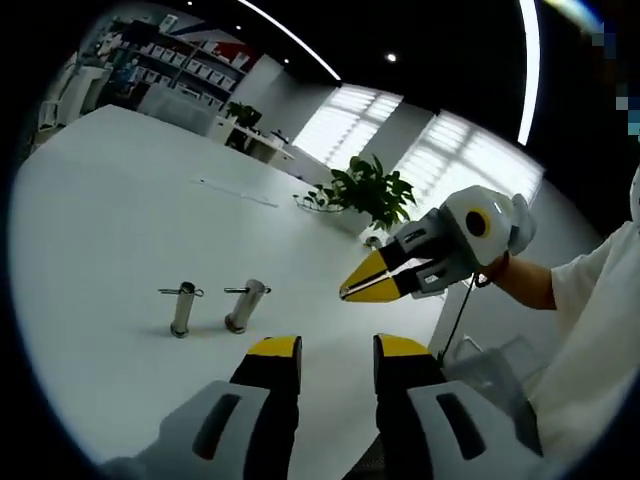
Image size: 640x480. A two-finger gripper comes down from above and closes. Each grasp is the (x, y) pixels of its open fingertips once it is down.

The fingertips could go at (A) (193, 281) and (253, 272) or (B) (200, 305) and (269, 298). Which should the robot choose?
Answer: B

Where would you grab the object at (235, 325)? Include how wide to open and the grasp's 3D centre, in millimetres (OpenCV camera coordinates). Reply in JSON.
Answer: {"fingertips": [[209, 297], [269, 311]], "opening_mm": 67, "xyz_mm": [-94, 62, 192]}

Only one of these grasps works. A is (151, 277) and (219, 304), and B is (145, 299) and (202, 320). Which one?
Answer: B

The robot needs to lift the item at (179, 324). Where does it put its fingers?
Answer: [[148, 331], [196, 291]]

